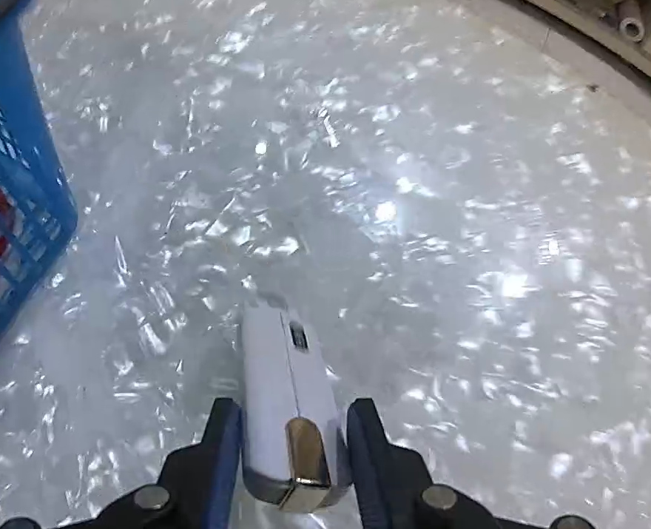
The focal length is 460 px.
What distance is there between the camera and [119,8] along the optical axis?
0.332 meters

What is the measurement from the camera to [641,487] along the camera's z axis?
0.676ft

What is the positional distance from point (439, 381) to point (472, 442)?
0.037 meters

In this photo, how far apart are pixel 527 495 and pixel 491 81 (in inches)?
12.07

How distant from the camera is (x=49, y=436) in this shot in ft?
0.599

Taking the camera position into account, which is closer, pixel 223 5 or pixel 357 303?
pixel 357 303

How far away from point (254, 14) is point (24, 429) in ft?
1.128

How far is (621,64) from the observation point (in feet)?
3.905

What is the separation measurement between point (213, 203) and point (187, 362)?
9.3 cm

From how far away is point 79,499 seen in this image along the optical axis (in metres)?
0.172

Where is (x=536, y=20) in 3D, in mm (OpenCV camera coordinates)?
(688, -797, 1211)

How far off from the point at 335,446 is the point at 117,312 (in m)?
0.152

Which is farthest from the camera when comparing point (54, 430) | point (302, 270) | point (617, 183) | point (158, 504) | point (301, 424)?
point (617, 183)

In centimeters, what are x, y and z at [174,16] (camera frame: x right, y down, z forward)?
(-12.2, -21.1, 32.8)

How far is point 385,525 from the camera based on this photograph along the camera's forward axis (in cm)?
7.1

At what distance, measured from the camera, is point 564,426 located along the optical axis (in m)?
0.220

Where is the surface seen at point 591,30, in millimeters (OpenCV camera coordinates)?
(892, -793, 1189)

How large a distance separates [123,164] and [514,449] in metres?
0.281

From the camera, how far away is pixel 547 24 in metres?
1.213

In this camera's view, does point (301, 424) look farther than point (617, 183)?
No

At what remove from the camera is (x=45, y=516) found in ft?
0.539

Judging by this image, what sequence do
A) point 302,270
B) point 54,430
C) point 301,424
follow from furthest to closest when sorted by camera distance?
point 302,270 → point 54,430 → point 301,424

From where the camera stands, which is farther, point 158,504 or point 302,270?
point 302,270
